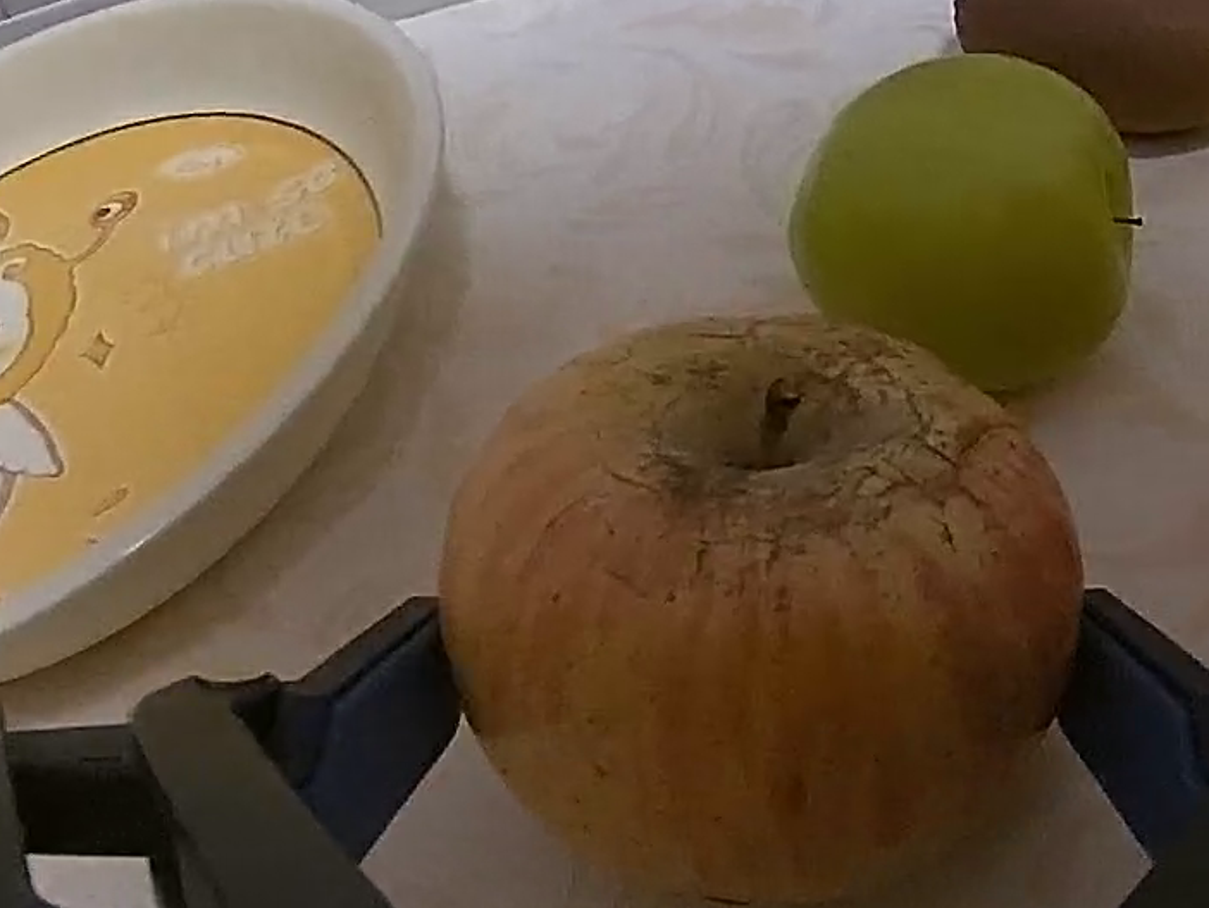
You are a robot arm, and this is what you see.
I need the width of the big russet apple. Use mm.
Measured across, the big russet apple comes to 66 millimeters.
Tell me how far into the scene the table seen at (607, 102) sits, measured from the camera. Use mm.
The table sits 287 millimeters from the camera.
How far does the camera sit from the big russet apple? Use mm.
The estimated depth of the big russet apple from the camera is 114 millimeters.
